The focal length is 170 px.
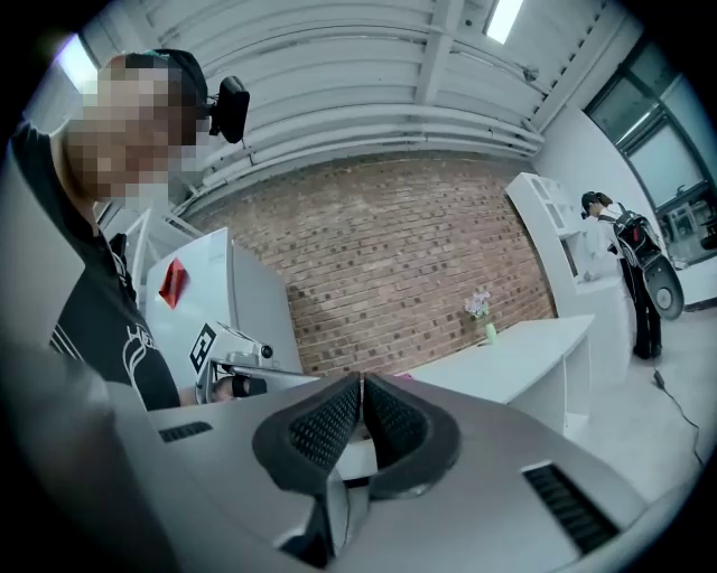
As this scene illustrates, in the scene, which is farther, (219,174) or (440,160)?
(440,160)

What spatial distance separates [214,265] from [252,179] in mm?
1434

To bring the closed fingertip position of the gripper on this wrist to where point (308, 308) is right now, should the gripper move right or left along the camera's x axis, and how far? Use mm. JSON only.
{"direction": "left", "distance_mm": 339}

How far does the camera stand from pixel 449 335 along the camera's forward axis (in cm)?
109.3

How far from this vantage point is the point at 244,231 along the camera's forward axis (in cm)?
127.0

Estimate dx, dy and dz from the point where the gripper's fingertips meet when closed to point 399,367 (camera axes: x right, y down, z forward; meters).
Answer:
(0.273, 0.495, 0.940)

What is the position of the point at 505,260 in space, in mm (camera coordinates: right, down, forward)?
(1306, -224, 1230)

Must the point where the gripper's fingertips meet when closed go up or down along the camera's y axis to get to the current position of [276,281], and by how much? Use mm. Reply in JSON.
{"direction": "up", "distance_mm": 75}

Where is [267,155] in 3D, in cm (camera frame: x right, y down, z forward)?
(-78.7, -111.6, 113.3)

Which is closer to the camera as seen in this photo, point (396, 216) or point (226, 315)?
point (226, 315)

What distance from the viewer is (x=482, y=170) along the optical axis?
148.7 cm

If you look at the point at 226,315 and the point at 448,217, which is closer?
the point at 226,315

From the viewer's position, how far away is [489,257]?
1.229 metres

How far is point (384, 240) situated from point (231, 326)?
109.3 cm

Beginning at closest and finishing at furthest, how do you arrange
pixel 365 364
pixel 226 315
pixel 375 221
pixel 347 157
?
pixel 226 315 → pixel 365 364 → pixel 375 221 → pixel 347 157

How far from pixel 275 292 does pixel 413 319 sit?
35.17 inches

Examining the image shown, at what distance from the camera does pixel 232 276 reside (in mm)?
528

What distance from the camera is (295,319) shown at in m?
1.110

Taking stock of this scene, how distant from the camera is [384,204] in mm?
1317

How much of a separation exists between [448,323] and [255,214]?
5.929ft

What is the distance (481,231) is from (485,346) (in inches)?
38.80

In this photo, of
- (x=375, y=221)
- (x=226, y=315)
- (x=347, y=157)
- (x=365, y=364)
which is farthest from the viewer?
(x=347, y=157)

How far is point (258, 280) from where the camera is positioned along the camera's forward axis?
728 millimetres

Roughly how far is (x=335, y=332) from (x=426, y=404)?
1078 millimetres

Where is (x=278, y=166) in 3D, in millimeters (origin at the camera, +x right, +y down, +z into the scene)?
(-780, -1151, 1349)

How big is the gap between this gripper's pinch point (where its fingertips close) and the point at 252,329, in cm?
62.7

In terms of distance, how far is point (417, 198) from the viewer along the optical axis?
1339mm
